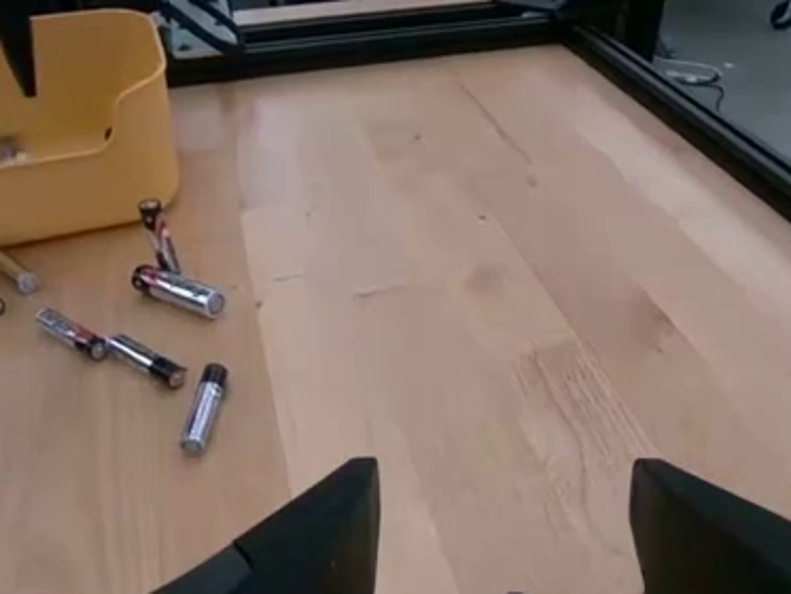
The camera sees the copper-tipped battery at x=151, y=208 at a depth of 32.7 cm.
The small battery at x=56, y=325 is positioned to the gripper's left.
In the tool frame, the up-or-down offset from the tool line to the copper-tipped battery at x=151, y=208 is 1.0 cm up.
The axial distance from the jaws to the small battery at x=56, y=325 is 20.8 cm.
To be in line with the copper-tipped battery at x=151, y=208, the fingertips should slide 15.1 cm left.
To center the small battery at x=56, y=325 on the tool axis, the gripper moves 19.2 cm left and 3.9 cm down.
